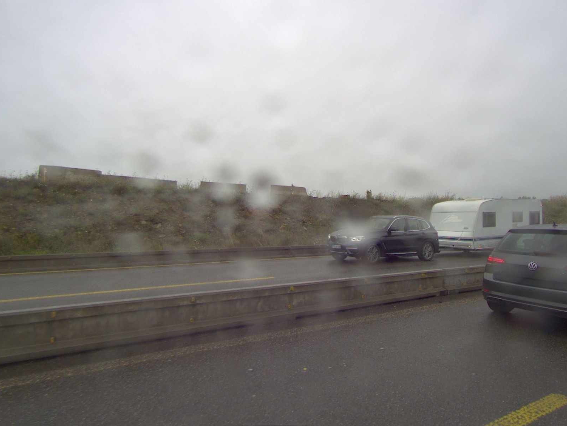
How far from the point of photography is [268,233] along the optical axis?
19.7 m

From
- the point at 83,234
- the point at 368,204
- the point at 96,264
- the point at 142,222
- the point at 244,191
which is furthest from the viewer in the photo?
the point at 368,204

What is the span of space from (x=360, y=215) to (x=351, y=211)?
82 cm

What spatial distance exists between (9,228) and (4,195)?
7.52ft

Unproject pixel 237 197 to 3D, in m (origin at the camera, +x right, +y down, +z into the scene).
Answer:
(-2.89, -0.90, 21.78)

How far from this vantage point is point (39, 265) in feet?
31.6

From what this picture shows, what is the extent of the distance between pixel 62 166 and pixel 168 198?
8907mm

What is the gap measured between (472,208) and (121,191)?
56.8ft

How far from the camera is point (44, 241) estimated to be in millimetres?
13245

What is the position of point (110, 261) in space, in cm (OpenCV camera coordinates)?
(-532, 143, 1057)

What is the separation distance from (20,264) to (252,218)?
1281cm

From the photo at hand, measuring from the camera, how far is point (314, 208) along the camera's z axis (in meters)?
27.0

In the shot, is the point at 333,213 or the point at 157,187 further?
the point at 333,213

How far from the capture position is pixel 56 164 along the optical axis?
22.4 metres

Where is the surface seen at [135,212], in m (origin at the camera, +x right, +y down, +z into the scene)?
(-7.50, -0.05, 17.57)

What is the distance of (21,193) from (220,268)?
1197cm

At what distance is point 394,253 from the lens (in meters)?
12.5

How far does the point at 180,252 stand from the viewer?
11.8m

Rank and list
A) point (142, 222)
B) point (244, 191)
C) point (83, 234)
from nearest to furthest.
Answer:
point (83, 234) → point (142, 222) → point (244, 191)

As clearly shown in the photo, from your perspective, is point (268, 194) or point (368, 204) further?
point (368, 204)

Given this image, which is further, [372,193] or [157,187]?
[372,193]

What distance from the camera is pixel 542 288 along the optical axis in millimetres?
4421

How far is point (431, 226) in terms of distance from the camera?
46.7 ft
